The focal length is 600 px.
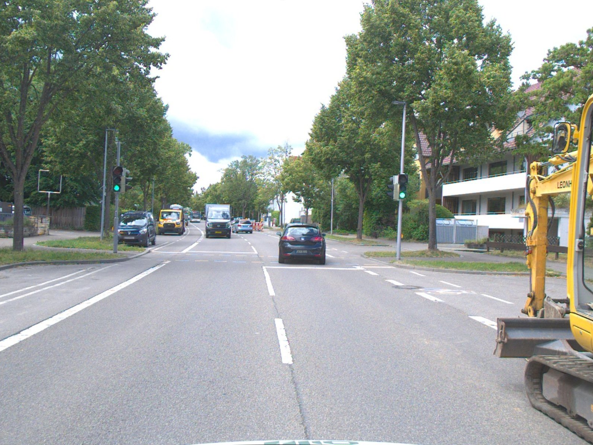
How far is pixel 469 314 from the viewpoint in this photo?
10.5 metres

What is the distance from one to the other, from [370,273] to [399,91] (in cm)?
1164

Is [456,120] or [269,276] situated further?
[456,120]

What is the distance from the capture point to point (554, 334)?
590 cm

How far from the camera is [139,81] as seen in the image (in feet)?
64.1

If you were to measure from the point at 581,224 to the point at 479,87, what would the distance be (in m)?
21.8

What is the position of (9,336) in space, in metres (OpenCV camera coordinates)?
(-3.73, 1.42, 7.69)

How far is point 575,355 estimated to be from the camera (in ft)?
18.6

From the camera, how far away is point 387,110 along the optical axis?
26524 millimetres

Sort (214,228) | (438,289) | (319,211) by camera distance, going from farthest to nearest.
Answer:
(319,211)
(214,228)
(438,289)

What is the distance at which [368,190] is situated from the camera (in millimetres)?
44780

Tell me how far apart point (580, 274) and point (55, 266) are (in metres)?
16.3

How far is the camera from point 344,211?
67245 millimetres

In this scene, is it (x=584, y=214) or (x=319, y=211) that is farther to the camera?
(x=319, y=211)

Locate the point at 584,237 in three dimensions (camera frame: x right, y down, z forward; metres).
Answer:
(2.30, 0.12, 4.85)

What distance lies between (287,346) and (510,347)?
2.73m

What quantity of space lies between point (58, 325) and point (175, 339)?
1.98 m

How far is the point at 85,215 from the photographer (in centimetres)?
5030

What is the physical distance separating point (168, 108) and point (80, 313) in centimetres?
2732

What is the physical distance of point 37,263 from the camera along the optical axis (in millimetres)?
18059

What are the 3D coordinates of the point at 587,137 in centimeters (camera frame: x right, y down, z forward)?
(228, -64, 475)

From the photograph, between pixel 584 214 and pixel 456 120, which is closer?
pixel 584 214

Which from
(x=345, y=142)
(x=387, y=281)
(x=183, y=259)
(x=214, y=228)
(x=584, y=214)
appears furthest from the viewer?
(x=214, y=228)
